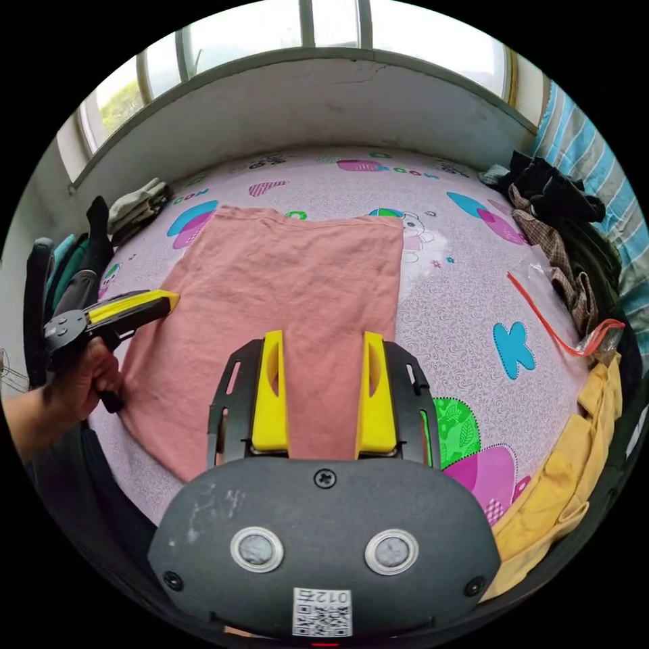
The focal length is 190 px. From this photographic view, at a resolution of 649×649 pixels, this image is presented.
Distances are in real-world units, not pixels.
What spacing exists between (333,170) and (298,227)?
0.33m

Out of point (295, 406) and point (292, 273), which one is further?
point (292, 273)

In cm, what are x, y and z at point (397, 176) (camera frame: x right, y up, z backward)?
(21.3, 44.6, -41.6)

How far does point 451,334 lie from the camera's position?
20.2cm

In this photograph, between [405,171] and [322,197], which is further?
[405,171]

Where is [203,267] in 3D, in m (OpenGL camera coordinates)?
(-0.200, 0.103, -0.264)

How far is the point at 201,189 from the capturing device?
1.534 feet

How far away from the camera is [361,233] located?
0.26 m

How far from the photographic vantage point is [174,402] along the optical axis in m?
0.17

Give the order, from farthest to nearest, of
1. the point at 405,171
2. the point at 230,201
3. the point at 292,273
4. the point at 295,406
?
the point at 405,171 → the point at 230,201 → the point at 292,273 → the point at 295,406

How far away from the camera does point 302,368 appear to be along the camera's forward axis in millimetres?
187

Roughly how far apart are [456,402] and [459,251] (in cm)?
26.1

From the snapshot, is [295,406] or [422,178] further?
[422,178]

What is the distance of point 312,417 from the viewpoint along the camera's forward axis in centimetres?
16.5

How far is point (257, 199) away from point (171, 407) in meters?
0.45

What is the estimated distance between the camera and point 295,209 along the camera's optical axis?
332 mm

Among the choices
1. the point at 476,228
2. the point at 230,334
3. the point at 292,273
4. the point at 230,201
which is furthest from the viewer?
the point at 230,201

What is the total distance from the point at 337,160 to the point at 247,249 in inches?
20.24

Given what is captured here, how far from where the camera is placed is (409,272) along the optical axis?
0.808 feet

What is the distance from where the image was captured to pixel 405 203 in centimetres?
33.6

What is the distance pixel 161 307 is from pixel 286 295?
0.18 meters

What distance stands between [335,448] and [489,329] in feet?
0.82

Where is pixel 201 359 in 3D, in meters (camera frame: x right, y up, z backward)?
(-0.149, -0.035, -0.199)
